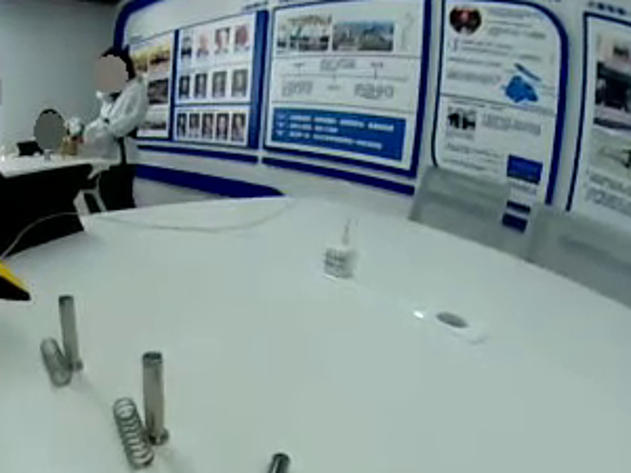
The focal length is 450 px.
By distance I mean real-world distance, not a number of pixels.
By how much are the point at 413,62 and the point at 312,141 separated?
0.87 meters

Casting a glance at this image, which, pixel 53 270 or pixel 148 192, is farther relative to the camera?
pixel 148 192

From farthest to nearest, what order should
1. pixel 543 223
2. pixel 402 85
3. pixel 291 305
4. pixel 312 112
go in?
pixel 312 112
pixel 402 85
pixel 543 223
pixel 291 305

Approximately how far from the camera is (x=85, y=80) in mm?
4080

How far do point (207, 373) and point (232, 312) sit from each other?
0.394 ft

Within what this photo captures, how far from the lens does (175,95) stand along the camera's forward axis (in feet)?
12.38

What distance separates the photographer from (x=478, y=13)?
202.0cm

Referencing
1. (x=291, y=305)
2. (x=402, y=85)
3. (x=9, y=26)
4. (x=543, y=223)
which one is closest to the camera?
(x=291, y=305)

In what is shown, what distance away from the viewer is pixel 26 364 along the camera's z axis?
0.28m

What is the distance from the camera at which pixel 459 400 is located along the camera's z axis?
33.2 cm

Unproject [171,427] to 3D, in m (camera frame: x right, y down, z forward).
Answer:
(-0.088, 0.117, 0.244)

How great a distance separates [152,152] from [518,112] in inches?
131.37

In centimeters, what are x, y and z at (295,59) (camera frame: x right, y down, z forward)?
(-8.6, -120.7, 284.9)

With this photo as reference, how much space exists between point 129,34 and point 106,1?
0.53m

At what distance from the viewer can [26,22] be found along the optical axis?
3409 millimetres

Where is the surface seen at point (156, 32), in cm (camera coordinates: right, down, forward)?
(-141.3, -209.9, 387.2)

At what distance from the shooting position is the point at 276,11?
2894mm

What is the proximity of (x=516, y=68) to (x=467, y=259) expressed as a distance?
5.223ft

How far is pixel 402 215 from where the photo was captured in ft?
8.18

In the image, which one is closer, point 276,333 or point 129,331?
point 129,331

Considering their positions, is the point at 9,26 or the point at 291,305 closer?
the point at 291,305

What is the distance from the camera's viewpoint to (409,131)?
7.876ft

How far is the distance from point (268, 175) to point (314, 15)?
3.923 feet
